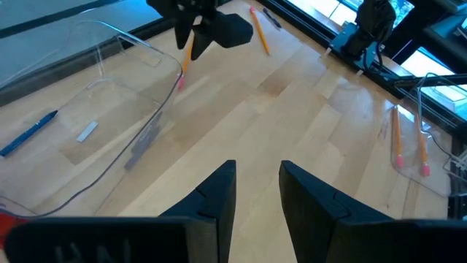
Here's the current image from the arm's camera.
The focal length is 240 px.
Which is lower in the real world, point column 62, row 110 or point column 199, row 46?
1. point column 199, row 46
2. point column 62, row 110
2

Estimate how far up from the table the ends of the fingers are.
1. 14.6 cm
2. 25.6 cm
2

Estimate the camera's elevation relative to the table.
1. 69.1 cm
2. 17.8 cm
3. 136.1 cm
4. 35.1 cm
4

